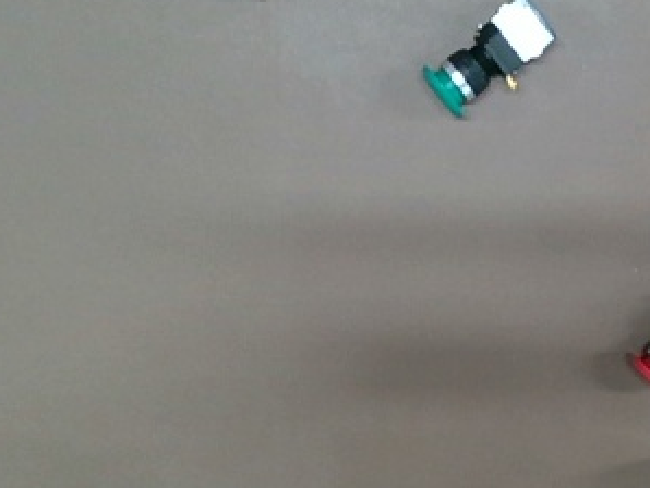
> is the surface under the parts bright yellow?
No, it's grey-brown.
> How far off is point (393, 110) from whoever took this picture?
The camera is 53.3 cm from point (393, 110).
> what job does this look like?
Probably picking or sorting push button switches from a flat surface, though no grasp is visible yet.
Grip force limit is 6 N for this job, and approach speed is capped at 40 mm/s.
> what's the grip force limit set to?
The grip force limit is 6 N.
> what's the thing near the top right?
A green-capped push button switch.
